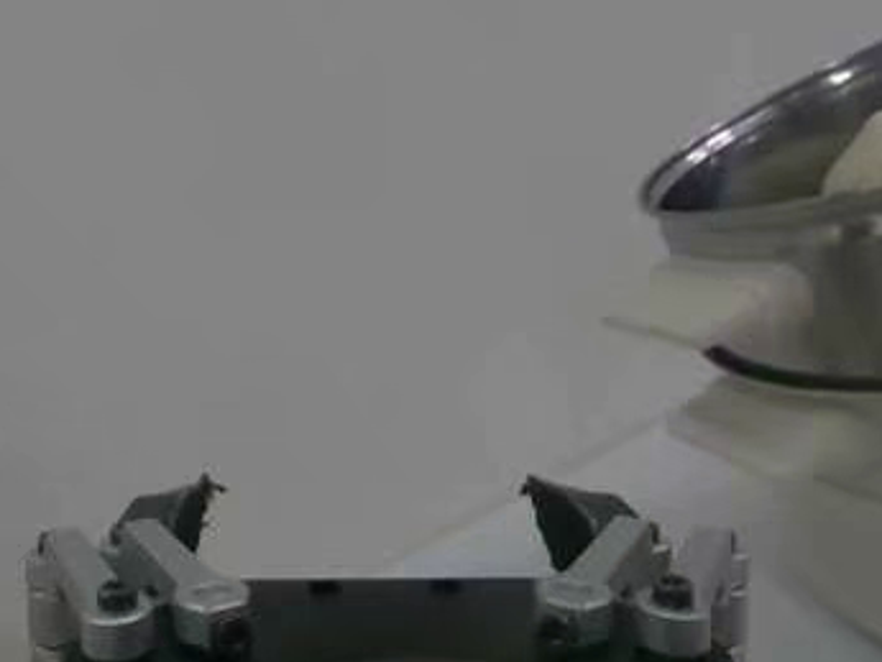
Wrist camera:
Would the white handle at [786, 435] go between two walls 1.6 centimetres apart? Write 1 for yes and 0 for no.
0
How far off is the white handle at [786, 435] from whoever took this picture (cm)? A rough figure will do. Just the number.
31
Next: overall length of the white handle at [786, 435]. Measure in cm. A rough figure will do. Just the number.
8
